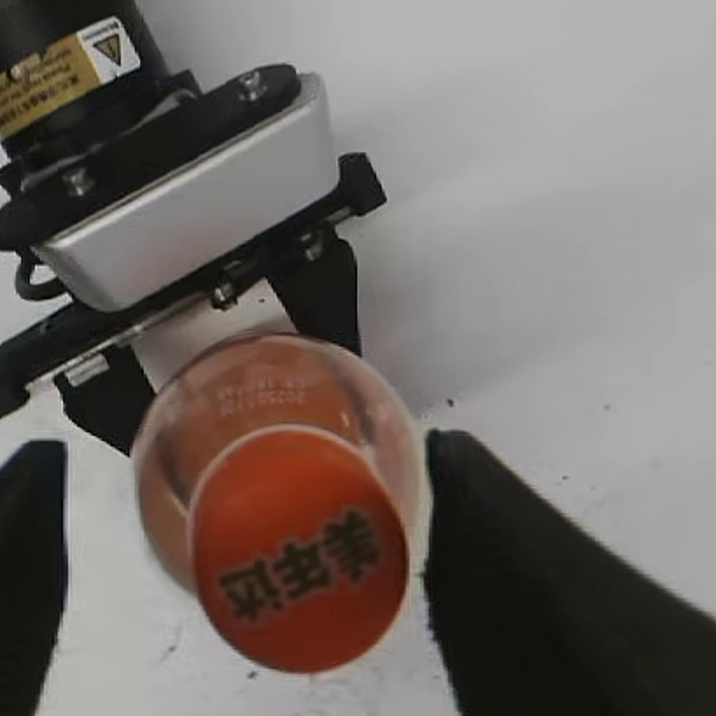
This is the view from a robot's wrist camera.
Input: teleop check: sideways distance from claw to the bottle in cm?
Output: 0.4 cm to the right
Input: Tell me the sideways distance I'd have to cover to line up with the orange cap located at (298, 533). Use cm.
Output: 0.6 cm to the right
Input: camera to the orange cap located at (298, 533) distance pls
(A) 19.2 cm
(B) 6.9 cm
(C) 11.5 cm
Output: (C) 11.5 cm
